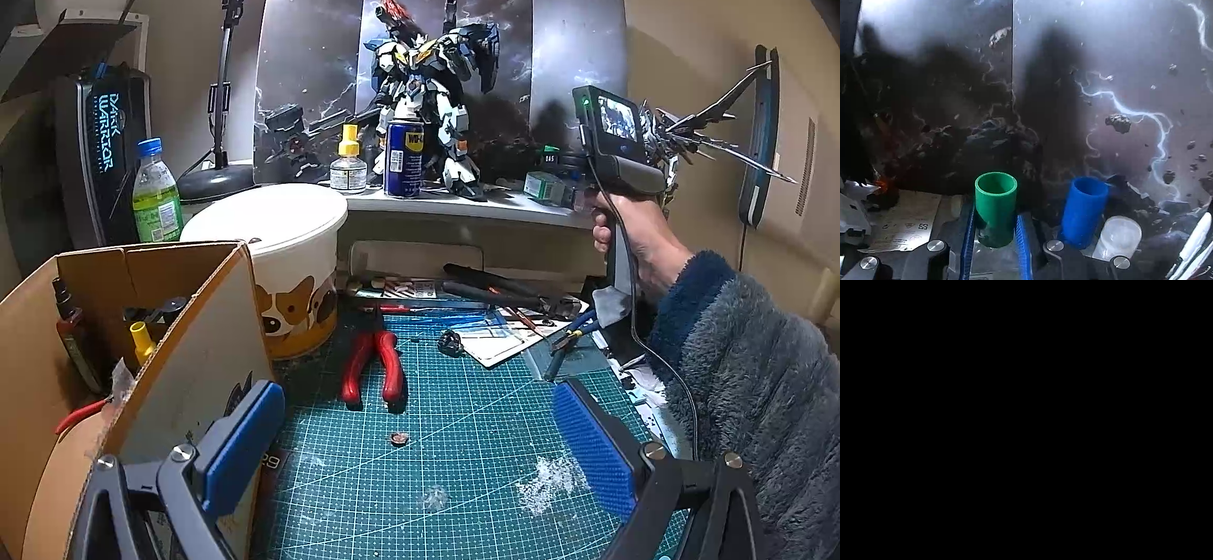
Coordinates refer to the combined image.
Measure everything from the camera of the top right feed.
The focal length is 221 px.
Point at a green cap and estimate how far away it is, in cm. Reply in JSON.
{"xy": [995, 208], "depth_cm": 10.1}
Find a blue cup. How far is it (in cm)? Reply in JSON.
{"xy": [1085, 210], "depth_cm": 9.7}
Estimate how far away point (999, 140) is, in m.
0.19
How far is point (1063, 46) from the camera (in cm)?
12.7
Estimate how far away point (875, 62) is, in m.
0.18
